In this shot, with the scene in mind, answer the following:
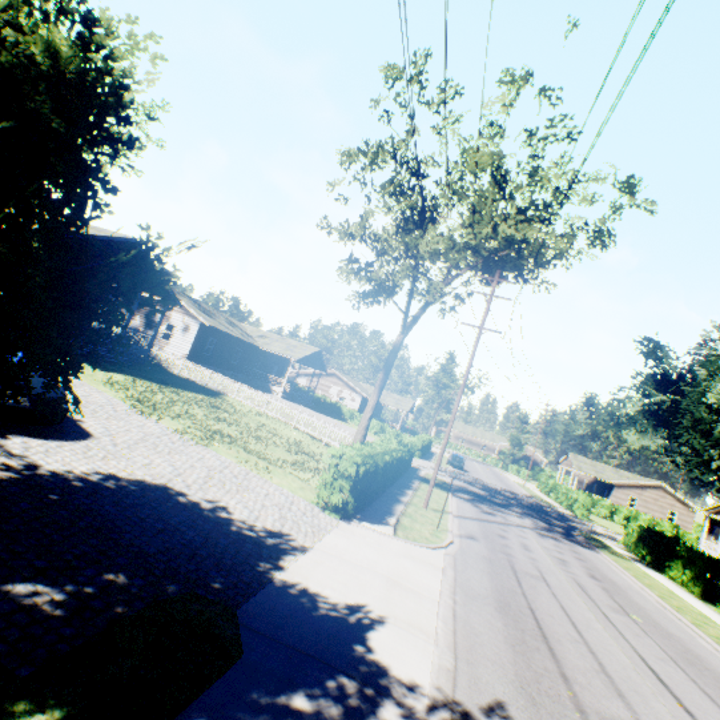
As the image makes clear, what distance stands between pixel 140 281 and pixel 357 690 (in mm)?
6072

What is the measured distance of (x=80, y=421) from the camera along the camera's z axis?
12.3 meters

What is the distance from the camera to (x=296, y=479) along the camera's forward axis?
53.0ft

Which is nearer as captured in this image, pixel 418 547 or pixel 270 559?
pixel 270 559

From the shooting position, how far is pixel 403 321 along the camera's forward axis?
26296 mm

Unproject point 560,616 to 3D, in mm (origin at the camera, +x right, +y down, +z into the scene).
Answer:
(5529, 7050, 11874)

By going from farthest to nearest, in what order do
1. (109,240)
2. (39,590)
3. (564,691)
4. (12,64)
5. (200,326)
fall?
1. (200,326)
2. (109,240)
3. (564,691)
4. (39,590)
5. (12,64)

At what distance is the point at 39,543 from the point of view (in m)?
6.52

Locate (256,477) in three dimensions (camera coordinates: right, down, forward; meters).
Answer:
(-3.45, 3.87, 14.37)

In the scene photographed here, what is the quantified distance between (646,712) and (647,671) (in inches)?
97.1

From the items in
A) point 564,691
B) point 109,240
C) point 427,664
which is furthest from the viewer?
point 109,240

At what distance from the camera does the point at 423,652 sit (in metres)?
7.57

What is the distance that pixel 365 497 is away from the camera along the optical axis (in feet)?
50.7

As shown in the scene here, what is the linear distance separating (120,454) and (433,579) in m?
8.75

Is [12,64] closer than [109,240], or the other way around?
[12,64]

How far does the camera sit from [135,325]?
3782cm

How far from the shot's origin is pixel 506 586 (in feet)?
42.3

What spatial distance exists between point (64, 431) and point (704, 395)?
2487cm

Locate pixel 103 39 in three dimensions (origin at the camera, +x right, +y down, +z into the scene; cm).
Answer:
(-213, -266, 348)

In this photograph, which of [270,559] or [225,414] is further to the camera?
[225,414]

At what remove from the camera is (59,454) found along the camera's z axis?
968 centimetres

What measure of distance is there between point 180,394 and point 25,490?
15241mm

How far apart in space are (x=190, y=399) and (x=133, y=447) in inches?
424
